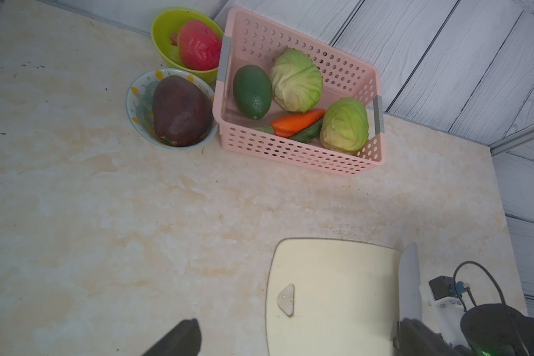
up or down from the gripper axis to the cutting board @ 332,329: down
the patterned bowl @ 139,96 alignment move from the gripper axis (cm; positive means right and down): [-21.0, -7.0]
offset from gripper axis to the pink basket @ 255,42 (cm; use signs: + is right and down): [-6.3, -14.8]
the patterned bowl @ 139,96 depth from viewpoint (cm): 30.0
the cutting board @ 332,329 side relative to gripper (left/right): right
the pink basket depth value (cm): 39.2
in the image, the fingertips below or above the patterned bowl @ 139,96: below
